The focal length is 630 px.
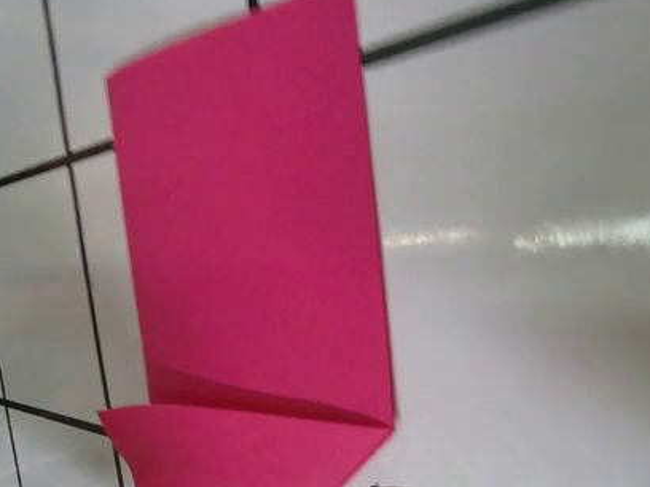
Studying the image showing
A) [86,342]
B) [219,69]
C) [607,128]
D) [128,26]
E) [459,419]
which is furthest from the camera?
[86,342]

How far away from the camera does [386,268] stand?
0.136 meters

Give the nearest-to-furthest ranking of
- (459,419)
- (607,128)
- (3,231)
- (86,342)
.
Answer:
(607,128)
(459,419)
(86,342)
(3,231)

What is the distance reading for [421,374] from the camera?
13.3cm

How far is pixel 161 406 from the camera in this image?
19.2cm

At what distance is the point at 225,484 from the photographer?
179 millimetres

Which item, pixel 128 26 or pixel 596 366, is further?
pixel 128 26

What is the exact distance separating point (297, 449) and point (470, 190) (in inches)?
3.18

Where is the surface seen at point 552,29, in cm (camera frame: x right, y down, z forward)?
(3.8, -3.5, 10.9)

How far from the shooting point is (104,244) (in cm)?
21.0

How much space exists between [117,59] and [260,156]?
0.068 metres

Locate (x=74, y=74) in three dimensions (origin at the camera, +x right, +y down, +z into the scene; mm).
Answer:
(-84, -56, 209)

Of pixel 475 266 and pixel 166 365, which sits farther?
pixel 166 365

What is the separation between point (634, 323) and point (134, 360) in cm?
15.6

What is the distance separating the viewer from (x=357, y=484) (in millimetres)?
147

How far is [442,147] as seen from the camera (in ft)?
0.408

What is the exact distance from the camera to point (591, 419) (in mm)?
111

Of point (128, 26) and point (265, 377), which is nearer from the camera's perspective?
point (265, 377)

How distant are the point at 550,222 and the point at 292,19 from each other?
0.241 ft

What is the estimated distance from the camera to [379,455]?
5.60 inches

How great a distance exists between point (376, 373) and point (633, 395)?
53mm

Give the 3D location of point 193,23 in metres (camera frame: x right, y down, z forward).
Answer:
(-0.035, -0.058, 0.167)

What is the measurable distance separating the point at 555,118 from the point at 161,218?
0.384ft
